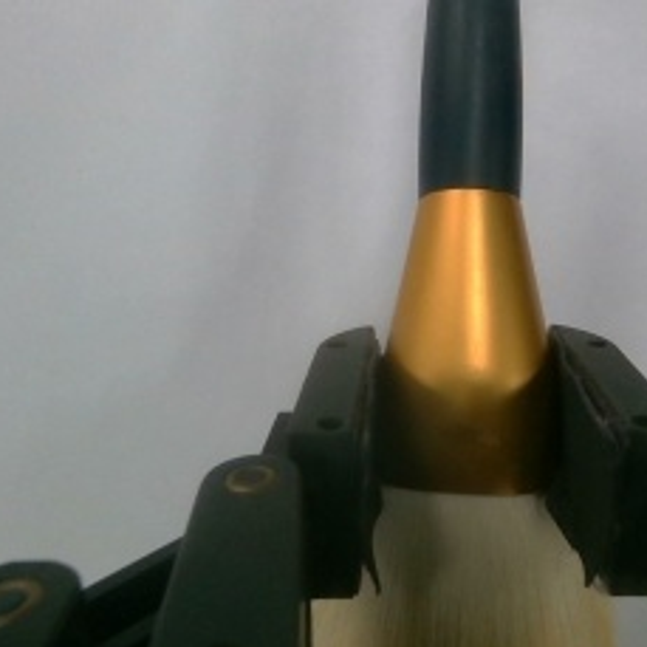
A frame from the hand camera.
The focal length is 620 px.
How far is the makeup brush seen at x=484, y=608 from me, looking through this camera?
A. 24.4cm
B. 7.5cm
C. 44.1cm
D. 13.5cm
B. 7.5cm
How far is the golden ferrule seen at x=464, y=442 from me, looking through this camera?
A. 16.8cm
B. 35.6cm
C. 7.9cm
C. 7.9cm
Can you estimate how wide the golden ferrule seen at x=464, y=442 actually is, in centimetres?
2.2cm
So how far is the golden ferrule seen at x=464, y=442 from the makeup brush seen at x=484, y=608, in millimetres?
20mm
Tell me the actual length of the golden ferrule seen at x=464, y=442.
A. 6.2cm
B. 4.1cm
B. 4.1cm
